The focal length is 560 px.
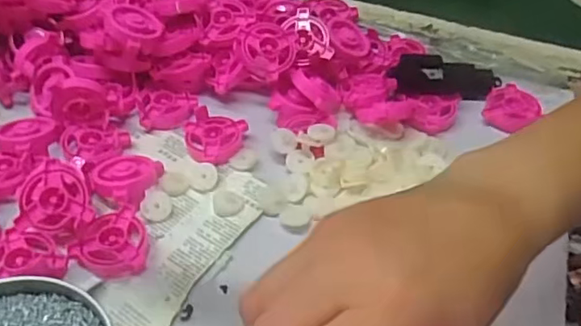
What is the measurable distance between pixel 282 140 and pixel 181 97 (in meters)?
0.109

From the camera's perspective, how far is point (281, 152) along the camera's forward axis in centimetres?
46.6

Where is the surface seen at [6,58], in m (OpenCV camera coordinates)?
(-0.264, -0.097, 0.518)

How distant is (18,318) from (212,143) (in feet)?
0.639

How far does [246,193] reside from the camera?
0.446 meters

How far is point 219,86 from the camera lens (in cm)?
50.8

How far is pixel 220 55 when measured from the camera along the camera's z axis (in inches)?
20.02

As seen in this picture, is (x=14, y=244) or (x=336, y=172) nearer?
(x=14, y=244)

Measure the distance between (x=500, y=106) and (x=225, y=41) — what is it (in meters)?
0.257

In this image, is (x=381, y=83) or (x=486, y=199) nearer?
(x=486, y=199)

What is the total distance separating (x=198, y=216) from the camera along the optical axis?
0.428 m

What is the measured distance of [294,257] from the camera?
0.223 meters

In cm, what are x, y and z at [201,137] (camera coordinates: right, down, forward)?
(-7.5, -2.1, 47.1)

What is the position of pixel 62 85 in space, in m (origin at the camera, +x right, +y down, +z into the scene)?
(-0.185, -0.063, 0.453)

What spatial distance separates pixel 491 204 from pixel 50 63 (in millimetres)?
410

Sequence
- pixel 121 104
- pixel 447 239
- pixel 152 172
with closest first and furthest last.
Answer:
pixel 447 239
pixel 152 172
pixel 121 104

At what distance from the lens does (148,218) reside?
42.4 centimetres

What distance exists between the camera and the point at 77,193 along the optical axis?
0.408 metres

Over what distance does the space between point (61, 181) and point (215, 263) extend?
127mm

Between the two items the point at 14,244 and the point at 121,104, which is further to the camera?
the point at 121,104

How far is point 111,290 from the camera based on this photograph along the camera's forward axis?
15.07 inches

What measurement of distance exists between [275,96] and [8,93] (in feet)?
0.792

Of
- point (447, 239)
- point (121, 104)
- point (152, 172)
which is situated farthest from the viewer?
point (121, 104)
